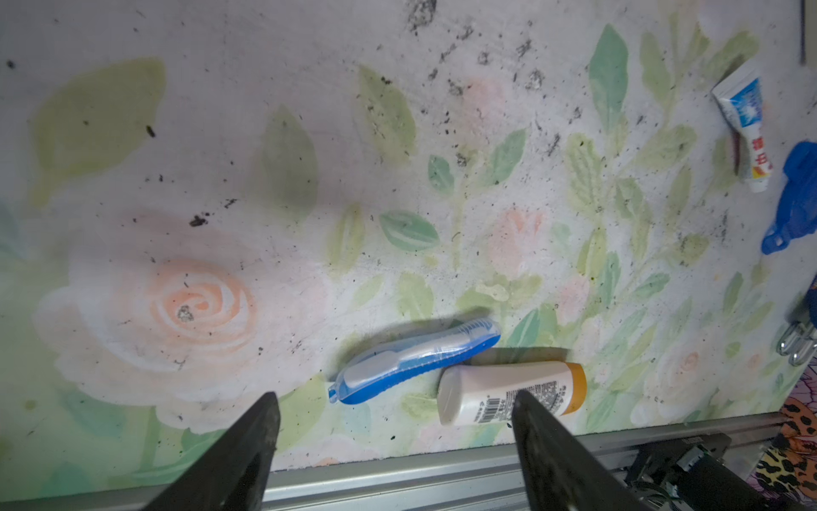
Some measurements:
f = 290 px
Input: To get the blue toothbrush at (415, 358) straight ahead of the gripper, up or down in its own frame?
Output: down
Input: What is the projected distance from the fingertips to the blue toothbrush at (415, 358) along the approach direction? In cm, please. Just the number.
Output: 5.6
